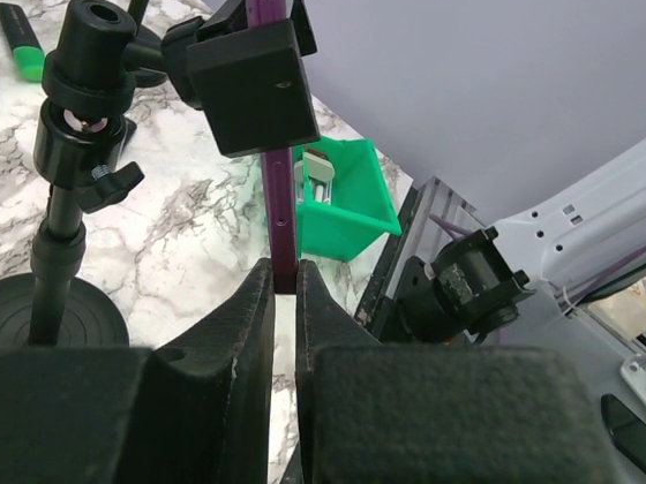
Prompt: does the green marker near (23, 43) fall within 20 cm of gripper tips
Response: No.

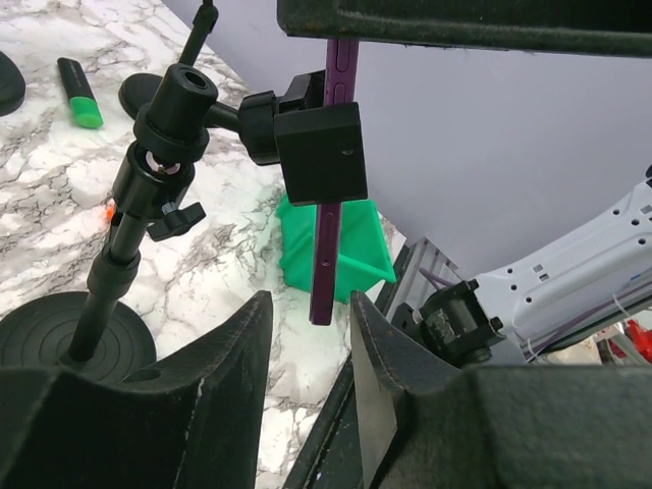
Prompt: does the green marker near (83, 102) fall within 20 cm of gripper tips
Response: No.

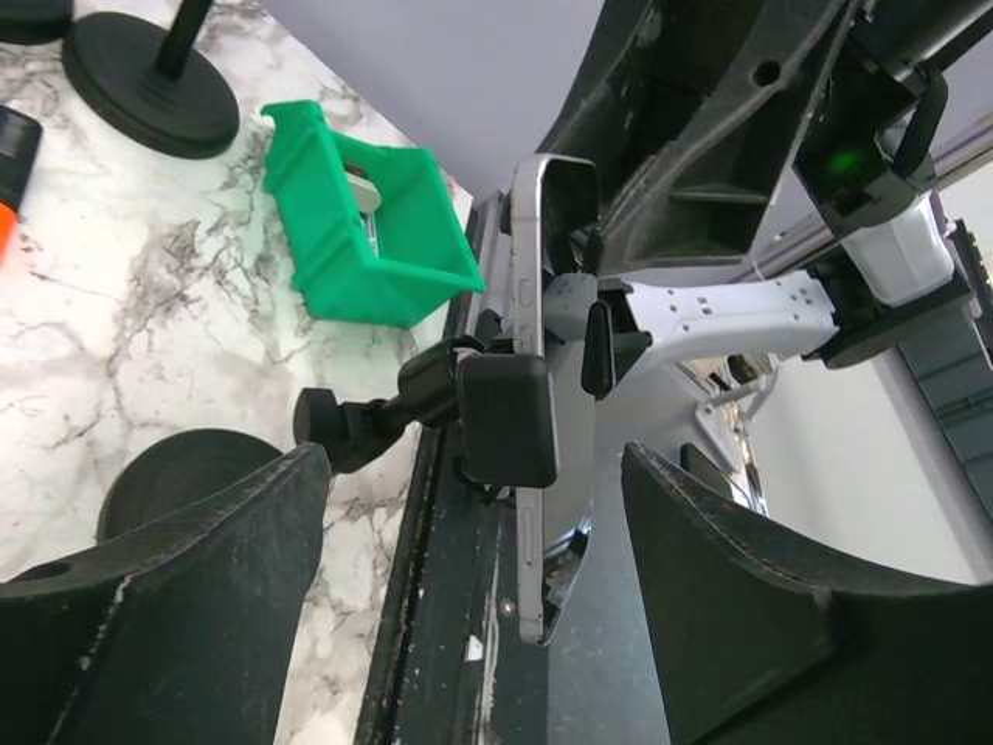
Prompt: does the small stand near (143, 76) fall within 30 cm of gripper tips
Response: No.

